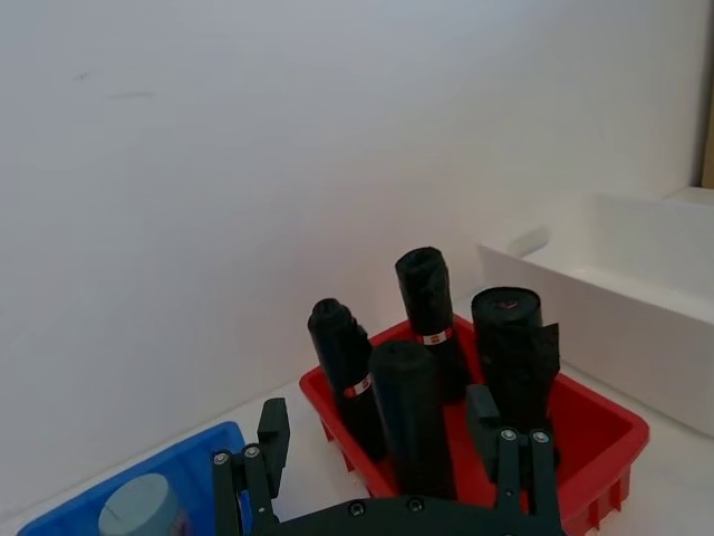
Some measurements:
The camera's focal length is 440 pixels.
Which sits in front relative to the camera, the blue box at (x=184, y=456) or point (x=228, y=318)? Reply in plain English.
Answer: The blue box at (x=184, y=456) is closest.
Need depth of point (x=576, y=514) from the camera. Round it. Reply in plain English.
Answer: I'd estimate 10 in.
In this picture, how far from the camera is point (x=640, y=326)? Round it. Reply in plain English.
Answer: It's roughly 14 in from the lens.
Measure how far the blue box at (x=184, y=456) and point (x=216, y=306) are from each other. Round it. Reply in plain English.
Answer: I'd say 6 in.
